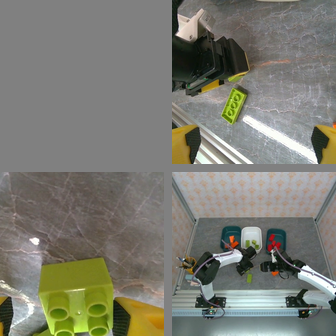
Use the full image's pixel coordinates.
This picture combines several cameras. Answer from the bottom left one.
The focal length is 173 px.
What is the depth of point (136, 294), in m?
0.100
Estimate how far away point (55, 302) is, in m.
0.070
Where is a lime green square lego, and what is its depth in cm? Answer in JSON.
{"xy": [76, 295], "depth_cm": 7.2}
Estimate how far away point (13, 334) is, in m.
0.121
